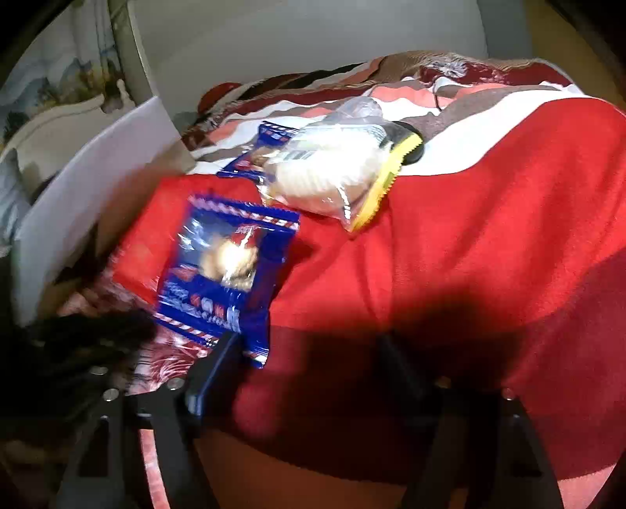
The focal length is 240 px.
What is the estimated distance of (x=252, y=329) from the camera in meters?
0.12

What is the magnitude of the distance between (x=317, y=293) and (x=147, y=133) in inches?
8.87

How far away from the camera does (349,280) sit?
0.12 meters

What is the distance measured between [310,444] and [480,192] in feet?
0.45

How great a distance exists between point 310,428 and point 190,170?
0.27 m

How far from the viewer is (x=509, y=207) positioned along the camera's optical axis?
0.216 feet

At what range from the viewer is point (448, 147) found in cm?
13.0

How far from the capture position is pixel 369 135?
0.14 m

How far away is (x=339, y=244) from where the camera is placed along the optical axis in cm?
13.5

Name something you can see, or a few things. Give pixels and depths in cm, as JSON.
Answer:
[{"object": "red blanket", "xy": [489, 219], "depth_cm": 7.4}]

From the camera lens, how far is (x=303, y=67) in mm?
828

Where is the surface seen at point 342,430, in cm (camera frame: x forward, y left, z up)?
(8.4, -1.4, -6.6)

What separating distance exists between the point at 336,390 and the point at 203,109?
1.44 m

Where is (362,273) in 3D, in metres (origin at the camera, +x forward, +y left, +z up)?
(0.119, -0.027, -0.001)

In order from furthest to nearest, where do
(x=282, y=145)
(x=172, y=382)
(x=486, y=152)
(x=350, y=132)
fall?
(x=282, y=145)
(x=350, y=132)
(x=486, y=152)
(x=172, y=382)

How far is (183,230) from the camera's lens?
128mm

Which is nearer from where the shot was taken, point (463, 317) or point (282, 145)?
point (463, 317)

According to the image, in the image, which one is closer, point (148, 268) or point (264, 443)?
point (264, 443)
